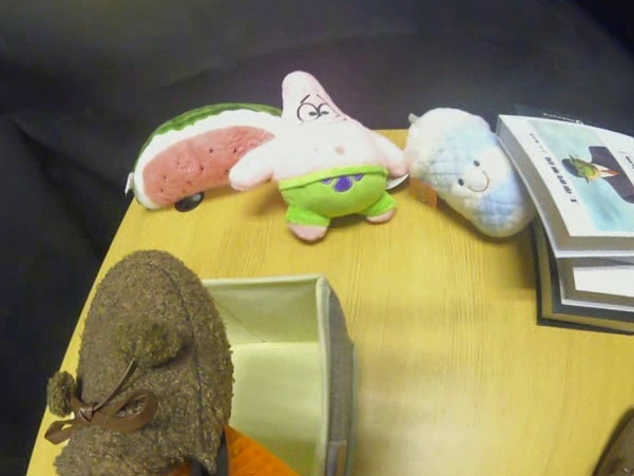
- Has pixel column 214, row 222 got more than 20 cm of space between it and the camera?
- yes
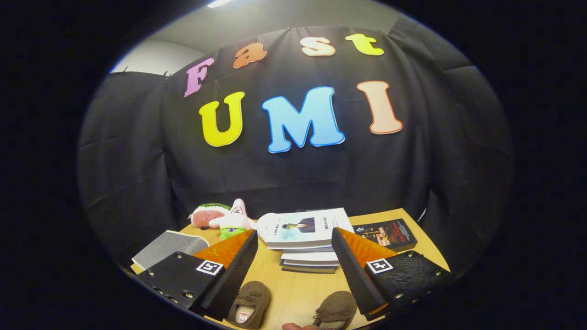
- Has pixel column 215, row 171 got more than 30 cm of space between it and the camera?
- yes
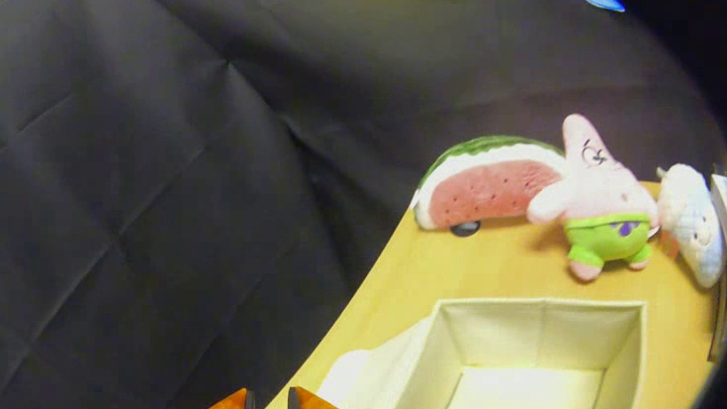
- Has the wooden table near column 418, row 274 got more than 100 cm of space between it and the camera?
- no
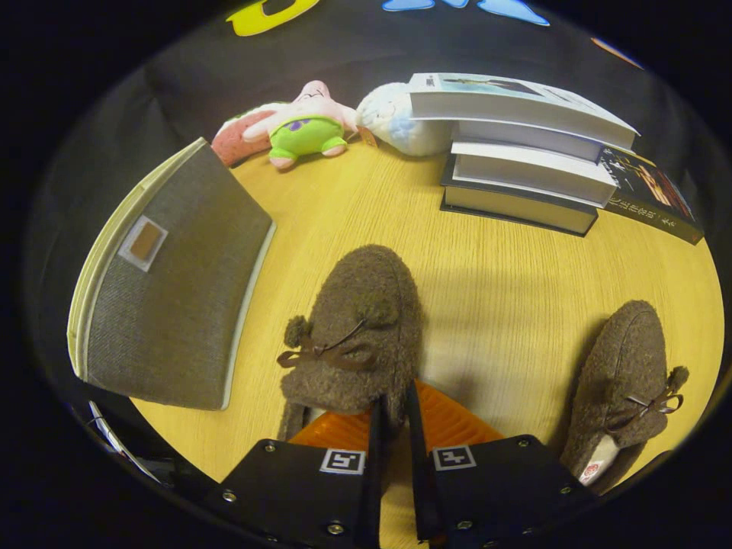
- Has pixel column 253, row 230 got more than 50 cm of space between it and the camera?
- no
